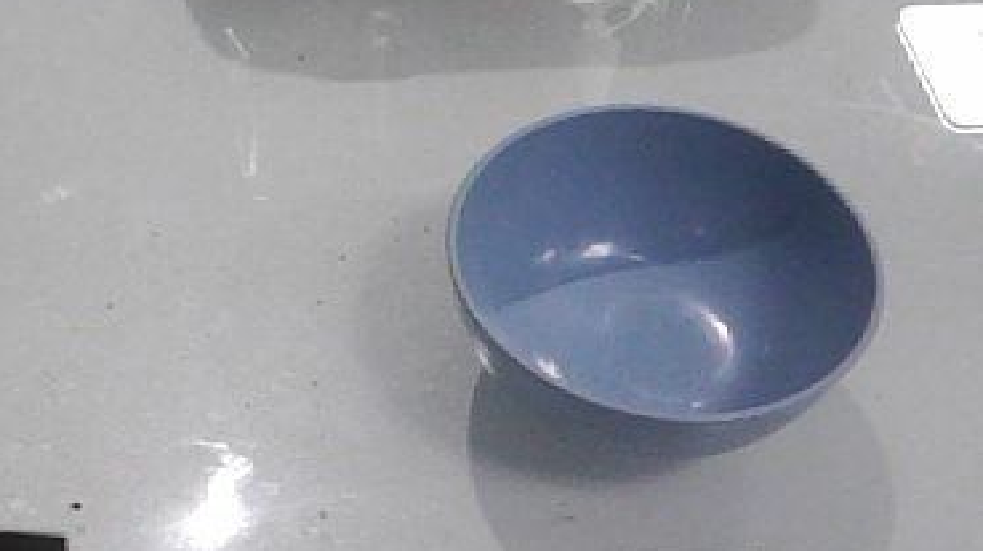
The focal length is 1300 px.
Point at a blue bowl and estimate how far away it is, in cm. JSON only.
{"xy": [659, 270], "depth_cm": 46.8}
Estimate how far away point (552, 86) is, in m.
0.545
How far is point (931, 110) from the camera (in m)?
0.535
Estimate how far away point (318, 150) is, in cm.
51.9
